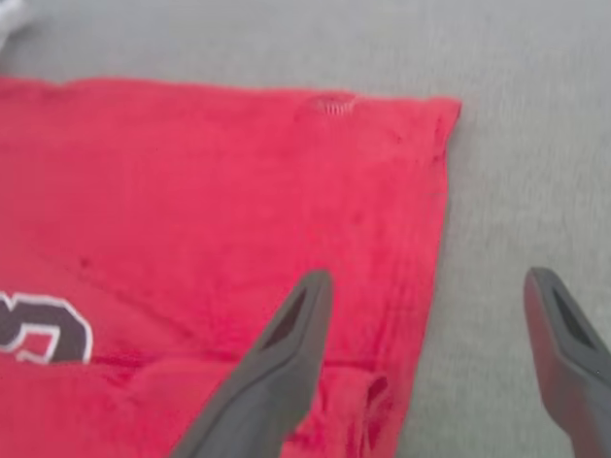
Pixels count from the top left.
between point (502, 420) and point (359, 36) which is further from camera
point (359, 36)
what is distance of point (422, 75) to the camera
approximately 28cm
Which object lies further away from the lens, point (548, 156) or point (378, 67)?
point (378, 67)
